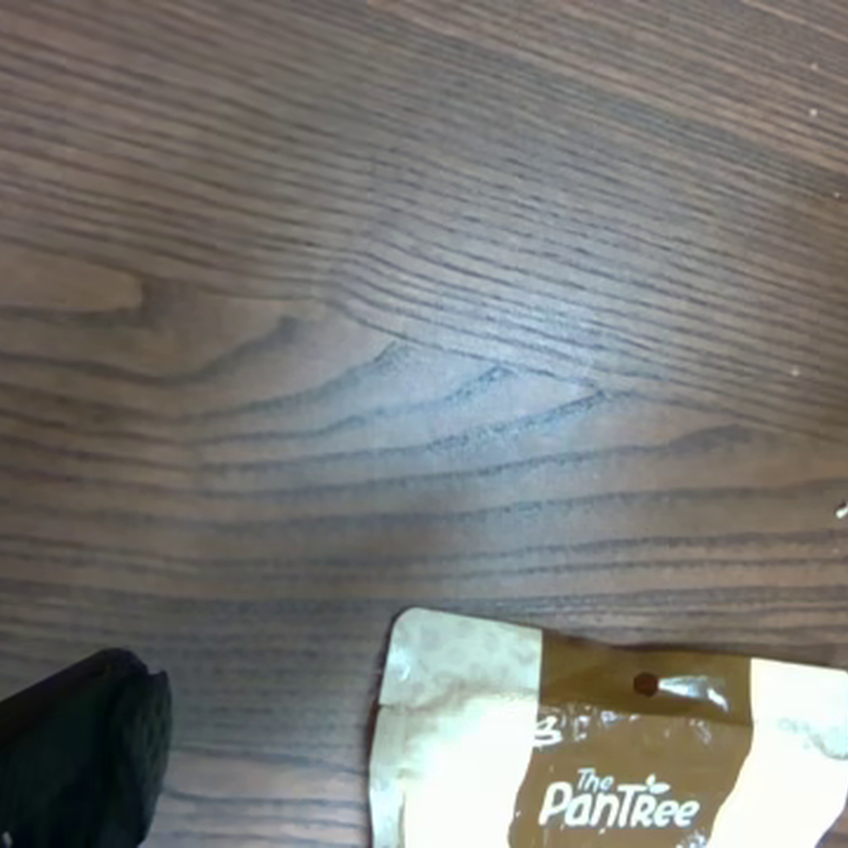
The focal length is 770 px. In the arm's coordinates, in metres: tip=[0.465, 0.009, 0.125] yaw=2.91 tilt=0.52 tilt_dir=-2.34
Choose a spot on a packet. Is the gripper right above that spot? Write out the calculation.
Packet: at (561, 743)
Going straight down, the gripper lands at: (389, 537)
Offset right in the picture ≈ 0.046 m
Offset up in the picture ≈ -0.057 m
Picture right, in the arm's axes = (cos(yaw), sin(yaw)) = (cos(2.91), sin(2.91)) = (-0.973, 0.230)
Picture up, in the arm's axes = (-sin(yaw), cos(yaw)) = (-0.230, -0.973)
Move = offset right × picture right + offset up × picture up = 0.046 × (-0.973, 0.230) + (-0.057) × (-0.230, -0.973) = (-0.032, 0.066) m
Target = tip + move = (0.465, 0.009) + (-0.032, 0.066) = (0.433, 0.075) m
Length of the move = √((-0.032)² + 0.066²) = 0.073 m
Lined up (within 0.02 m)? 0.073 ≥ 0.02, so no
